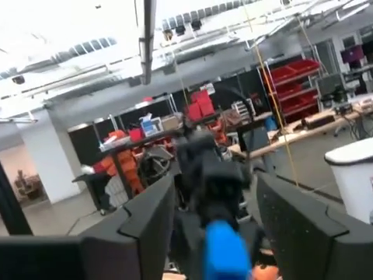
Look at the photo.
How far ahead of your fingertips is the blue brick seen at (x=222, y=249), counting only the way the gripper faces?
It's 75 mm.
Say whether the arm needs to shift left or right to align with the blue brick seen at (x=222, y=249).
From what I can see, right.
